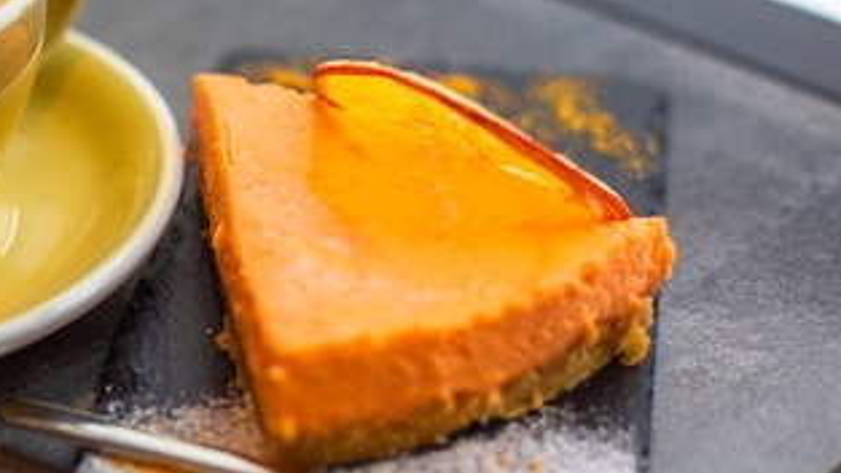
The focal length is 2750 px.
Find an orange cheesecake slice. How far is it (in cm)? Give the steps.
Location: (407, 262)
Edge pixels: (202, 192), (643, 337)
Apparent size = sqrt((643 - 202)^2 + (337 - 192)^2) = 464 px
Physical size ≈ 9.6 cm
Distance from the camera = focal length * physical size / apparent size = 2750 * 9.6 / 464 = 56.9 cm
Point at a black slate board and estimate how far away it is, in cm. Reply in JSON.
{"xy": [205, 377], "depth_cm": 57.6}
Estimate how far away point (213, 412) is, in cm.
56.5
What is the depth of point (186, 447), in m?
0.55
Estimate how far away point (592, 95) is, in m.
0.68
